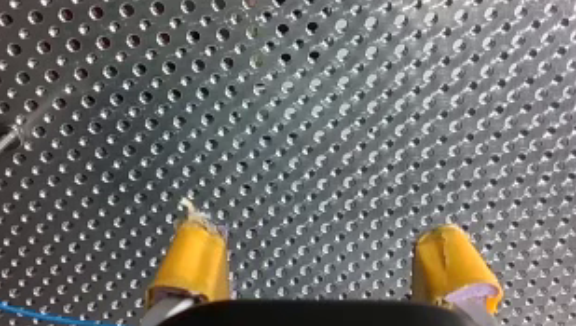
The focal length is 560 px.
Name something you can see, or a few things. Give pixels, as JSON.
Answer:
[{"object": "cable", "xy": [0, 306]}]

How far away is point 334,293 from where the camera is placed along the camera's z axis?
478 mm

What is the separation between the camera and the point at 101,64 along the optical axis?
1.278ft

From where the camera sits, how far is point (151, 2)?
370mm

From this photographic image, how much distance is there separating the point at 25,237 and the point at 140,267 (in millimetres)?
91

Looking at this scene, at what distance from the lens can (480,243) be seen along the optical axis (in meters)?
0.453

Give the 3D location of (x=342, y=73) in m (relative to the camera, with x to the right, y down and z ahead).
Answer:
(0.038, -0.063, 0.390)

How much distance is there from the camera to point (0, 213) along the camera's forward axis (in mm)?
443

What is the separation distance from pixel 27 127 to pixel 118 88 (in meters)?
0.074

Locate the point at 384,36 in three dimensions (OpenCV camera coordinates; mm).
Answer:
(66, -87, 380)

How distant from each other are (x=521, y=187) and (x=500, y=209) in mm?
24

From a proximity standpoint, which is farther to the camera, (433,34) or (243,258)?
(243,258)

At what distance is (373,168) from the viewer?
42.4cm

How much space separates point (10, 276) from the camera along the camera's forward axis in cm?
47.0

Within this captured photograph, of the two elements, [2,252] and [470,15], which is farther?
[2,252]

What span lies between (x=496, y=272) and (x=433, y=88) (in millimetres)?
178

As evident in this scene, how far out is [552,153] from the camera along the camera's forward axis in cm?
41.7

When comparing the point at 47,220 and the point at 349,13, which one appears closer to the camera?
the point at 349,13
